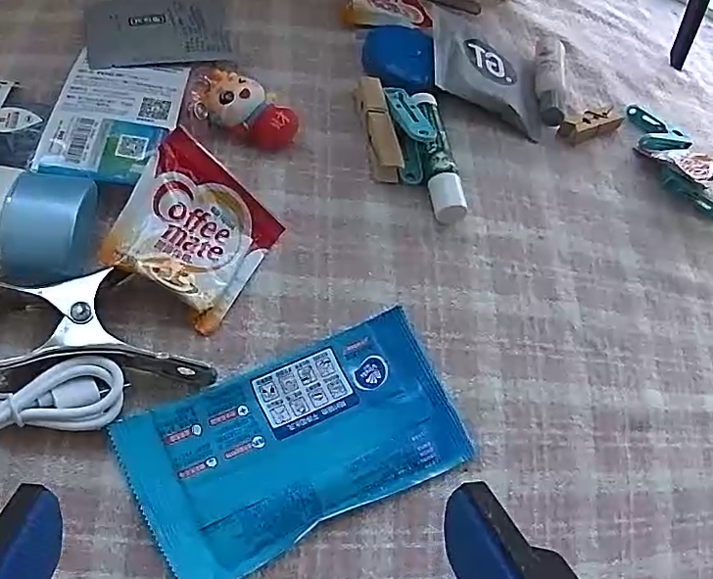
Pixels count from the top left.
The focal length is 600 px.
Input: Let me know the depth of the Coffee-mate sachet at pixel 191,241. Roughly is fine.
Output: ~22 centimeters
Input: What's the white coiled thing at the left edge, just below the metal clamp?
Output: A white cable
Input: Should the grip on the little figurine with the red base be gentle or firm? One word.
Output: Gentle
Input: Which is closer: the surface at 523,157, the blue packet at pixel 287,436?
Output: The blue packet at pixel 287,436
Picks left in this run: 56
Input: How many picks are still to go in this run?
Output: 56 picks
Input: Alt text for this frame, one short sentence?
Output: Assorted small household items lie scattered on a checked cloth in front of a gripper.
